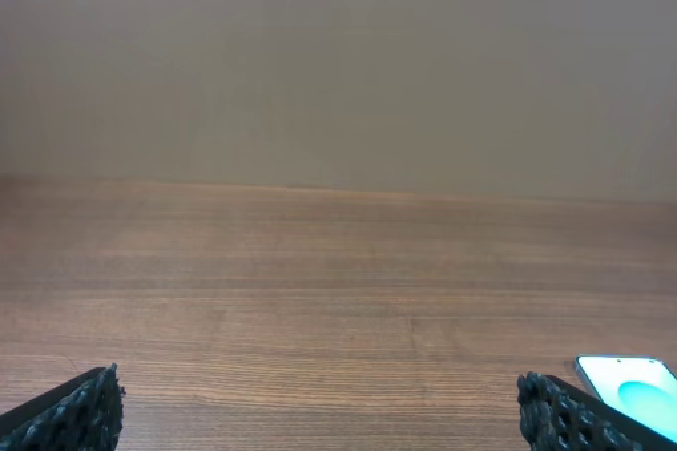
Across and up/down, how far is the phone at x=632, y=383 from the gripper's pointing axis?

9 inches to the right and 7 inches down

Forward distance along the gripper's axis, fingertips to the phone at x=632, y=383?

About 7 inches

